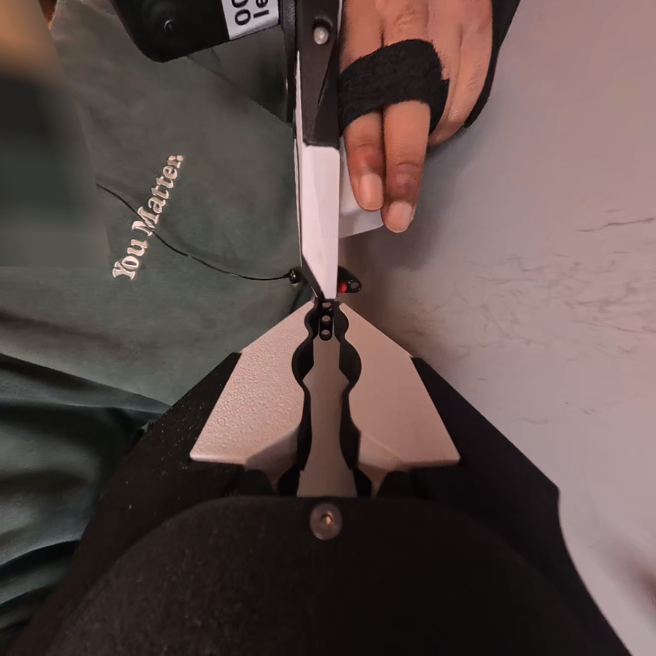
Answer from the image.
closer to viewer the spot at pixel (289, 472) vs the black holed beam near (326, 325): the black holed beam near (326, 325)
more distant: the spot at pixel (148, 468) or the spot at pixel (382, 384): the spot at pixel (382, 384)
additional distance the spot at pixel (570, 31) beyond the spot at pixel (414, 443): 86 mm
the spot at pixel (171, 428) depth estimate: 70 mm
the spot at pixel (243, 6) distance from lens: 142 mm
range the black holed beam near (326, 325) to the spot at pixel (243, 6): 170 mm
